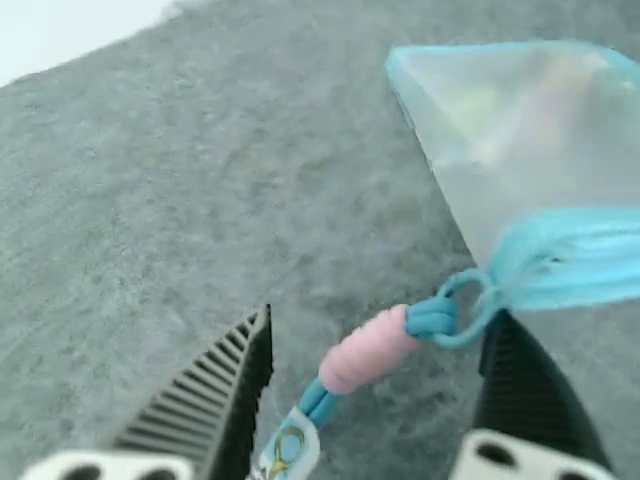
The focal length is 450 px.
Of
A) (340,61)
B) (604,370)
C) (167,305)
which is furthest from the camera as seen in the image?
(340,61)

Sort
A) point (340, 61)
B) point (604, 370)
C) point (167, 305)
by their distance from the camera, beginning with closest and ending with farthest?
1. point (604, 370)
2. point (167, 305)
3. point (340, 61)

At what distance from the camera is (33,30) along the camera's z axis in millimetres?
360

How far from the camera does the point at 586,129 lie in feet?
0.712

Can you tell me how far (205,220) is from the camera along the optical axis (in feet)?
0.791

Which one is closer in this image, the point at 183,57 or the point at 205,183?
the point at 205,183

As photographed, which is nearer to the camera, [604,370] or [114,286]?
[604,370]

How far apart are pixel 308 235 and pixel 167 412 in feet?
0.476

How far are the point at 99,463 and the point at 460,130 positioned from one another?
0.715 feet

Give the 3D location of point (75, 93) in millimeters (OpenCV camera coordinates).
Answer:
(-170, -104, 317)

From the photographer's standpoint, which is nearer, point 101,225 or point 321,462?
point 321,462

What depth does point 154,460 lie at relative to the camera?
0.073 meters

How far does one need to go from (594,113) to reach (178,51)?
0.865 feet

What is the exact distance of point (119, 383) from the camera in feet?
0.681

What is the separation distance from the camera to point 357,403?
0.183 m

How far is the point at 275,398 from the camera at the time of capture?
0.625 ft

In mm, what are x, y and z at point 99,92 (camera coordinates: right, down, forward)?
(-151, -103, 312)

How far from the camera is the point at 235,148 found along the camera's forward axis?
262mm

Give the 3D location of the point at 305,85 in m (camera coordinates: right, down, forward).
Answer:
(-0.008, -0.097, 0.278)

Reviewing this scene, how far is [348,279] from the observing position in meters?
0.210

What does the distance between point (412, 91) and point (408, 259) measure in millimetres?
106

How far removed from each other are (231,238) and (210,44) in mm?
163

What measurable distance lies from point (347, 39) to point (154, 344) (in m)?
0.217
